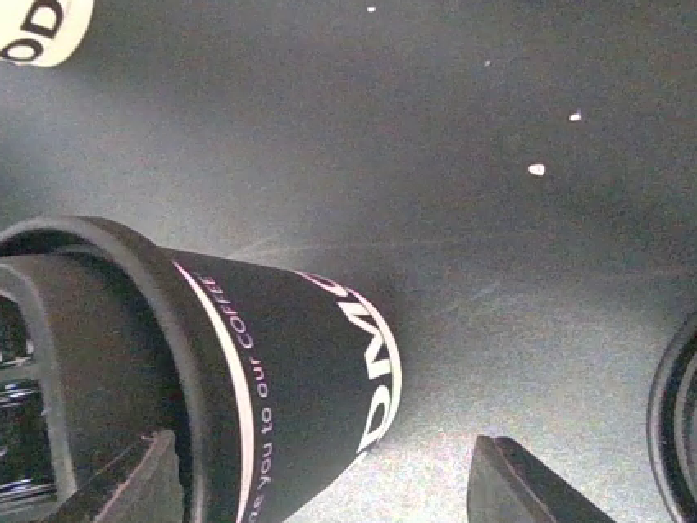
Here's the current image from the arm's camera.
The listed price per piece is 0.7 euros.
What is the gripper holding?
The gripper does not appear to be holding anything.
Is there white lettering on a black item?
Yes, a black item has white lettering on it.
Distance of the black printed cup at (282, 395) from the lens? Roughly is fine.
0.13 m
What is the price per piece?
0.7 euros
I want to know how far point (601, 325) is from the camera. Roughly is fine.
0.18 m
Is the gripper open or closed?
The gripper is open.
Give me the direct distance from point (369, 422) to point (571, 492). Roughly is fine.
0.10 m
